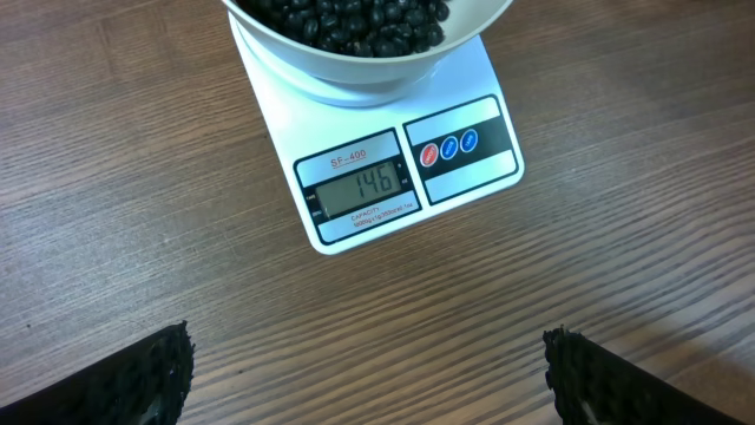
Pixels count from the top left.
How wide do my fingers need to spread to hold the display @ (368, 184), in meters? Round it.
0.02 meters
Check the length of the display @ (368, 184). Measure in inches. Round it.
2 inches
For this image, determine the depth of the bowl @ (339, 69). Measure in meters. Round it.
0.17 meters
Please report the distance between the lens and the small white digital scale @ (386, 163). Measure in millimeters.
242 millimeters
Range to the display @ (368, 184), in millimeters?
240 millimeters
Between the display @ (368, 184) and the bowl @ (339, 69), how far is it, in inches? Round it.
3 inches
